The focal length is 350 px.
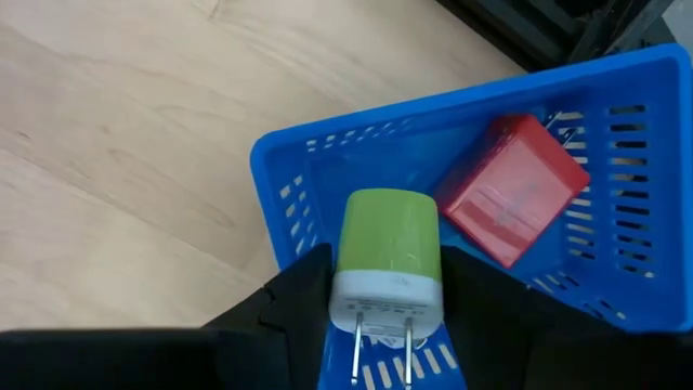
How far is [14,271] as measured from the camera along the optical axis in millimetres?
155

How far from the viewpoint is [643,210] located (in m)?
0.14

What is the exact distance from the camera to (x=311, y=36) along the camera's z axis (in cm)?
15.4

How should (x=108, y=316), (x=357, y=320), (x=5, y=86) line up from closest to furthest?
(x=357, y=320) → (x=5, y=86) → (x=108, y=316)

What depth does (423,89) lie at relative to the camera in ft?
0.54

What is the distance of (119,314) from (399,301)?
150mm

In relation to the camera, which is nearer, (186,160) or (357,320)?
(357,320)

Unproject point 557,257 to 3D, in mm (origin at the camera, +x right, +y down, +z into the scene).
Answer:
(112, 32, 187)

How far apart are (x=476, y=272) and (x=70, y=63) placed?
0.17 m

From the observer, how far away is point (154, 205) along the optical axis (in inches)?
6.22

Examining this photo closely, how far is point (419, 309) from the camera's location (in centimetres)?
8.3

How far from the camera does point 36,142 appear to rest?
147mm

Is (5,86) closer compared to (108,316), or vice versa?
(5,86)

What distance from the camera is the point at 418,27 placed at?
0.16m

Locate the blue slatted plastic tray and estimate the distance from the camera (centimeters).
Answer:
(607, 206), 15.6 centimeters

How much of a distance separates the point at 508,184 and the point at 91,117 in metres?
0.18

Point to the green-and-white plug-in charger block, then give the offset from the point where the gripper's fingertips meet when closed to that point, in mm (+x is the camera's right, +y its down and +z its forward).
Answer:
[387, 259], offset (-1, -4, -25)

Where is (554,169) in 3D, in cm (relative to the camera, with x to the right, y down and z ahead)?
(8.4, -1.1, 14.2)

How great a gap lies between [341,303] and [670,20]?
19.4 cm
